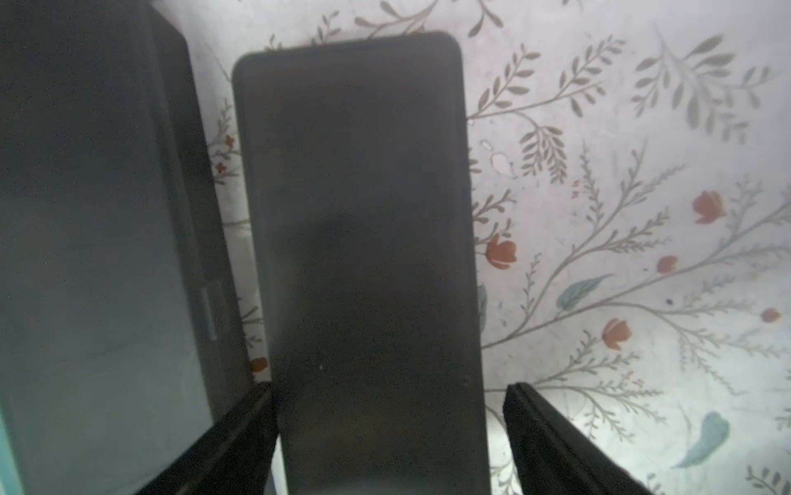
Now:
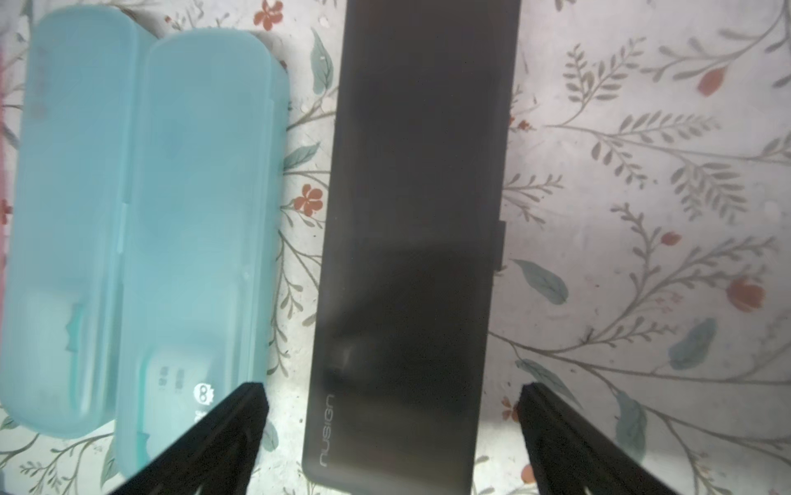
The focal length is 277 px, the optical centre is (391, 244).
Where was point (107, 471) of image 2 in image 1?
out of view
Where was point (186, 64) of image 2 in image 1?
out of view
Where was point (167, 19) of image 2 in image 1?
out of view
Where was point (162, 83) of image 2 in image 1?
out of view
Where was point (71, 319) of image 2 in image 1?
out of view
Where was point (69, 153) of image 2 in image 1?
out of view
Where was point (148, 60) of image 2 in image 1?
out of view
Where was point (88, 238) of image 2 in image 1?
out of view
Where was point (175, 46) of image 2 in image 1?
out of view
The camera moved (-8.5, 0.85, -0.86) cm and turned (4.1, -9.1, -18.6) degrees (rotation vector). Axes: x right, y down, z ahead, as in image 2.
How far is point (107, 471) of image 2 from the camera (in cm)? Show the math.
Match in image 1: out of view, so can't triangulate
Depth ≈ 16.5 cm
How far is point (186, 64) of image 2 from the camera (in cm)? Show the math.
Match in image 1: out of view, so can't triangulate
Depth ≈ 14.4 cm
